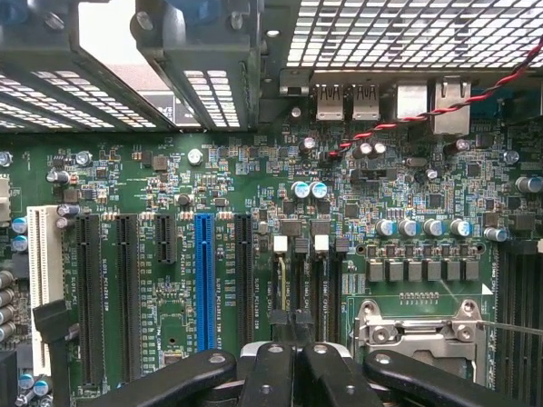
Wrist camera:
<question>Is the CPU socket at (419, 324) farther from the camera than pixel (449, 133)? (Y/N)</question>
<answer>Y</answer>
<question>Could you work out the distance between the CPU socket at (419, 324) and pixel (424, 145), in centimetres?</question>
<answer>9.6 centimetres</answer>
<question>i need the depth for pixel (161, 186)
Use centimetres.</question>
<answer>18.8 centimetres</answer>
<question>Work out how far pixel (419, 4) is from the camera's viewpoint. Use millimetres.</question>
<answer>103 millimetres</answer>
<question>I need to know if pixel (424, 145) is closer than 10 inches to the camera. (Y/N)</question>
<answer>Y</answer>
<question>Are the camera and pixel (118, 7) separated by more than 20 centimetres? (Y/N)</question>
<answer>N</answer>
